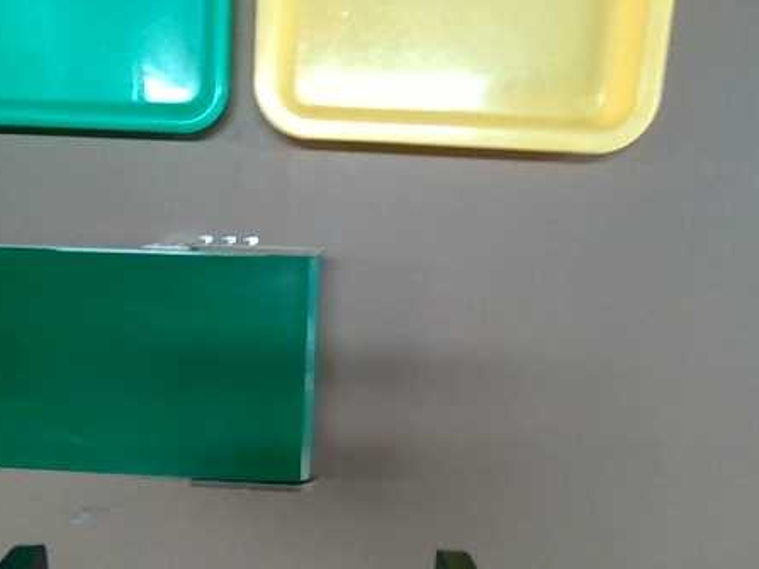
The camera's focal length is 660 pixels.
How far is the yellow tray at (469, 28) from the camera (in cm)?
42.9
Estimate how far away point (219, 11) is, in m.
0.43
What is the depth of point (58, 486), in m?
0.52
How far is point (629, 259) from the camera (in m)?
0.47
